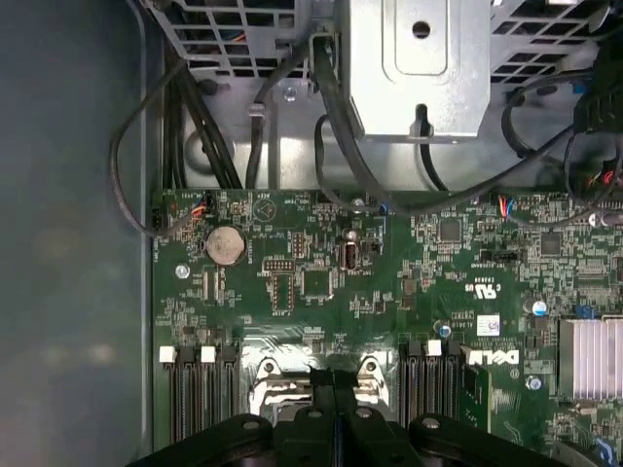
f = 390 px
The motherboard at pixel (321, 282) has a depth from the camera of 21.4 cm.
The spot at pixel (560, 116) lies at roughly 23.3 cm from the camera.
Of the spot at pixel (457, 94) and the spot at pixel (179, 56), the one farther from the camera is the spot at pixel (179, 56).
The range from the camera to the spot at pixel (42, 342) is 12.3 cm.
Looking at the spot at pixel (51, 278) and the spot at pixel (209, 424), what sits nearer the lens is the spot at pixel (51, 278).
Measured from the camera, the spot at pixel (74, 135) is 14.2 cm away.
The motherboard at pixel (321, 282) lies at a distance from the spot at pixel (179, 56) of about 13.7 cm.
